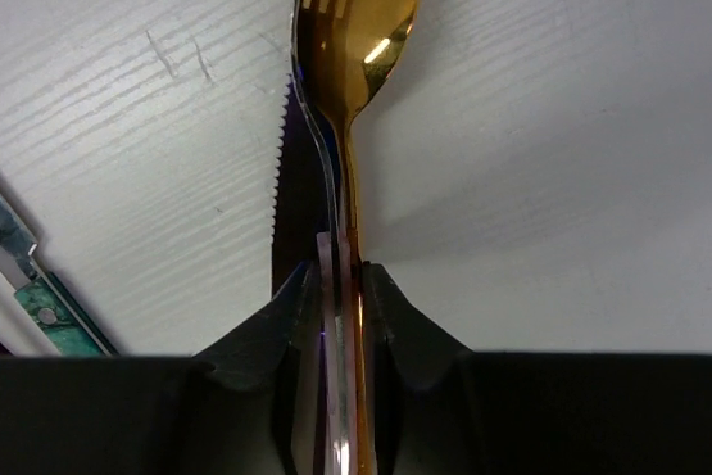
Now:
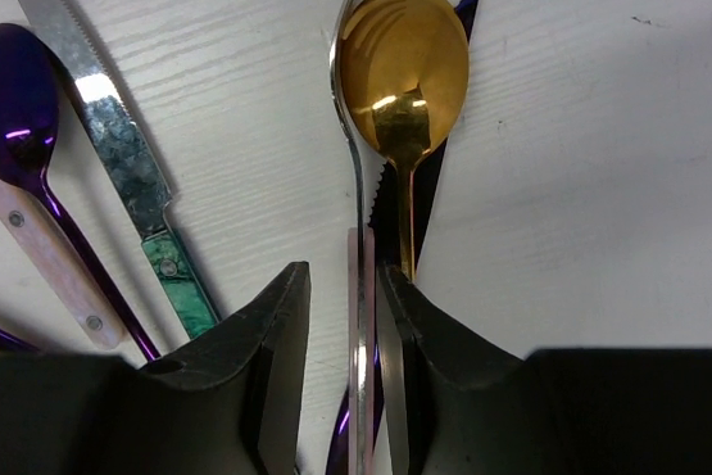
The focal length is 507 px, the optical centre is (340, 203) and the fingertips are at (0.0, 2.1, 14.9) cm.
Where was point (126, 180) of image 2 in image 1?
out of view
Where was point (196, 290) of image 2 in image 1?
[83, 335]
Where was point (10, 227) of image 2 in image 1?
out of view
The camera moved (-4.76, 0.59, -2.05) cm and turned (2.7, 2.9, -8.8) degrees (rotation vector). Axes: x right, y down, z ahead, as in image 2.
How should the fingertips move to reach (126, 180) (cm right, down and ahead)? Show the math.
Match in image 1: out of view, so can't triangulate
Depth by eye ≈ 17.2 cm
Right of the camera = (x - centre x) * depth / focal length = (126 - 340) * 17.2 / 507 = -7.3 cm
Down from the camera = (y - centre y) * depth / focal length = (180 - 203) * 17.2 / 507 = -0.8 cm
Offset = (right, down, depth) - fingertips = (-7.3, -0.8, 17.2) - (0.0, 2.1, 14.9) = (-7.3, -2.9, 2.3) cm
Is that point where the fingertips would close? no
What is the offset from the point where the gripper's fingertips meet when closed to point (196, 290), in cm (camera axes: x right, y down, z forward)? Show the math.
Match in image 1: (83, 335)
Lens distortion: small
Without the rotation = (83, 335) rotated by (-2.7, -2.9, 8.8) degrees = (27, 320)
Shift in x = 27 - 196 = -169 px
Pixels from centre = 27 - 340 = -313 px
Depth = (focal length * move right - pixels from centre * move ahead) / shift = (507 * (-4.76) - (-313) * (-2.05)) / (-169) = (-2413.32 - 641.65) / (-169) = -3054.97 / (-169) = 18.1 cm
Right of the camera = (x - centre x) * depth / focal length = (196 - 340) * 18.1 / 507 = -5.1 cm
Down from the camera = (y - centre y) * depth / focal length = (290 - 203) * 18.1 / 507 = 3.1 cm
Offset = (right, down, depth) - fingertips = (-5.1, 3.1, 18.1) - (0.0, 2.1, 14.9) = (-5.1, 1.0, 3.2) cm
Is that point where the fingertips would close? no
